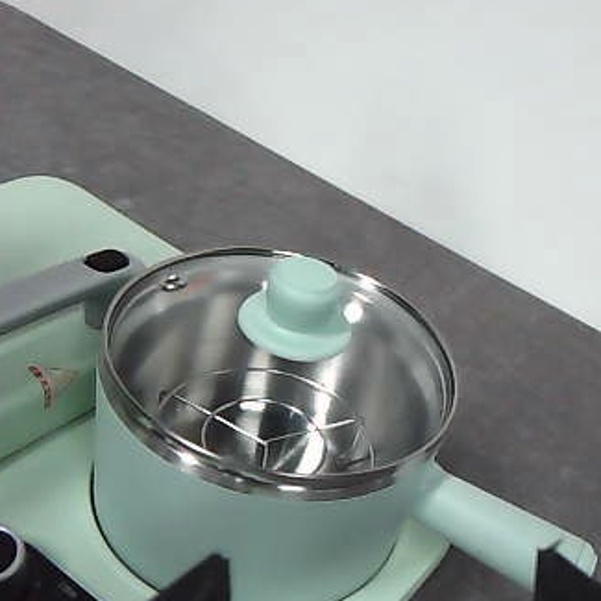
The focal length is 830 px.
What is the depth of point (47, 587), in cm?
35.1
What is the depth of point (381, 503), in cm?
34.4
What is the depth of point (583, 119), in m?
0.683
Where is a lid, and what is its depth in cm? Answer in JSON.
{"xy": [274, 372], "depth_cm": 42.6}
